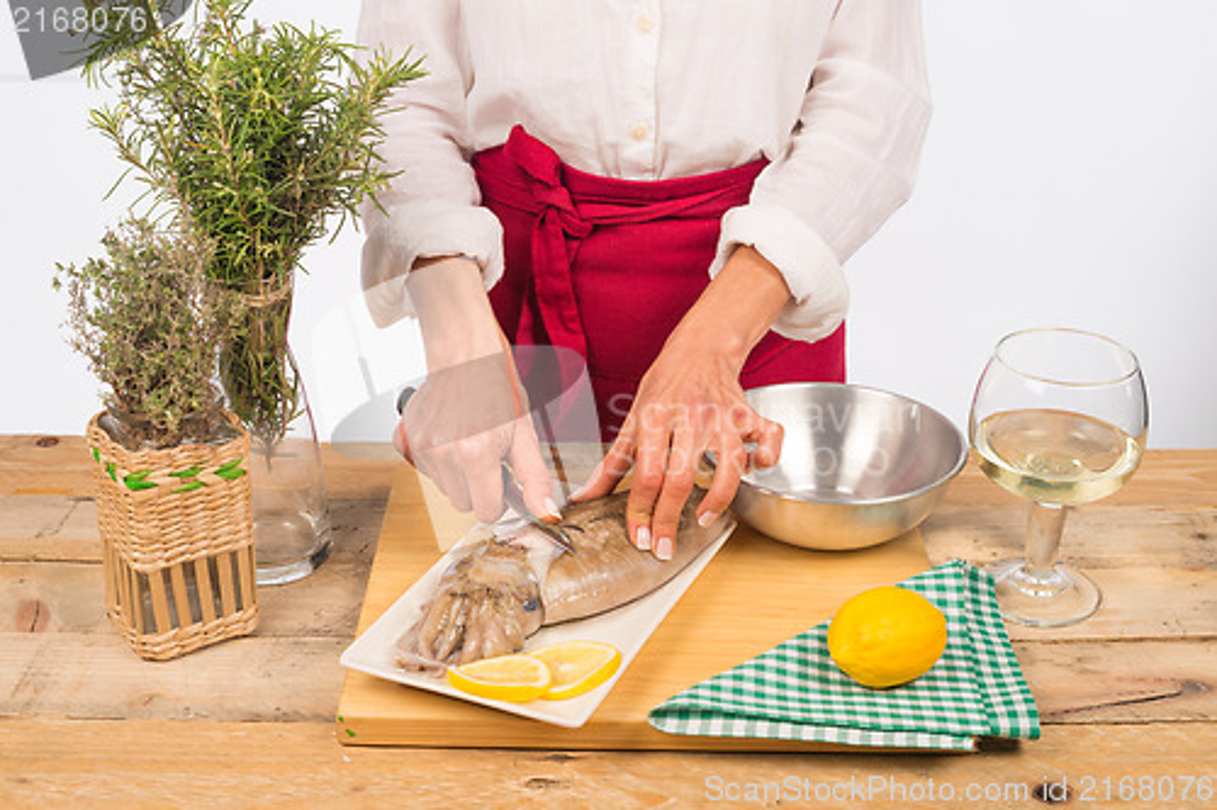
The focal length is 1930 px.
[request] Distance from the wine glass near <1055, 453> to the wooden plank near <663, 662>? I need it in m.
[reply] Taking depth into account, the wooden plank near <663, 662> and the wine glass near <1055, 453> are 0.267 meters apart.
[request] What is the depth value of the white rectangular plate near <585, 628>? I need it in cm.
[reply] In camera coordinates, the white rectangular plate near <585, 628> has a depth of 114.9 centimeters.
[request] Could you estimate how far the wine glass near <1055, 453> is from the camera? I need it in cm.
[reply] Along the camera's viewing axis, the wine glass near <1055, 453> is 115.8 centimeters out.
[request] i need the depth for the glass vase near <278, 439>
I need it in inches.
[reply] The glass vase near <278, 439> is at a depth of 46.7 inches.
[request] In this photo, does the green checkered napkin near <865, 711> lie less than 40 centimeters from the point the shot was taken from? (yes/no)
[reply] No
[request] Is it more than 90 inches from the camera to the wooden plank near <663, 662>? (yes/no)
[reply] No
